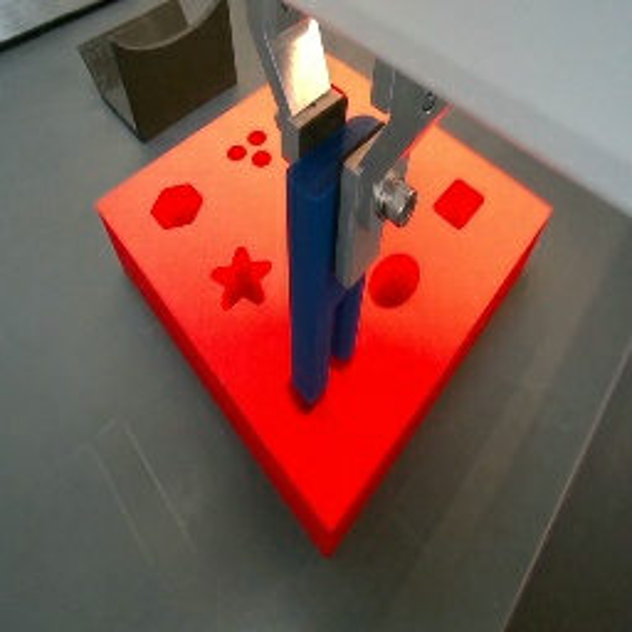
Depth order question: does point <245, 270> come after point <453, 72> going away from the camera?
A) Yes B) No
A

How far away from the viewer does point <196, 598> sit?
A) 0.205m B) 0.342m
A

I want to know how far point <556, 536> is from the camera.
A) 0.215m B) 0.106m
A

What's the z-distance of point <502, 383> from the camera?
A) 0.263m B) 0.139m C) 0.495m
A

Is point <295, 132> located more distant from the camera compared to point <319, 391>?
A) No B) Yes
A

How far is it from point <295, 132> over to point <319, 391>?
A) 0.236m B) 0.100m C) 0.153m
B

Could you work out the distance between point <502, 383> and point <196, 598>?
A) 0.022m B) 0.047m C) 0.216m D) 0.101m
C

